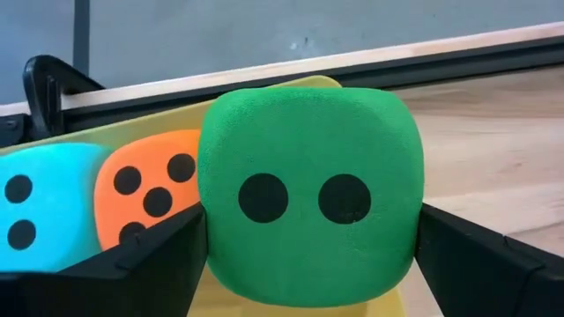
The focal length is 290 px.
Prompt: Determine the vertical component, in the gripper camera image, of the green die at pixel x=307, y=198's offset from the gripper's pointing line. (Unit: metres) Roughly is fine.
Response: 0.01 metres up

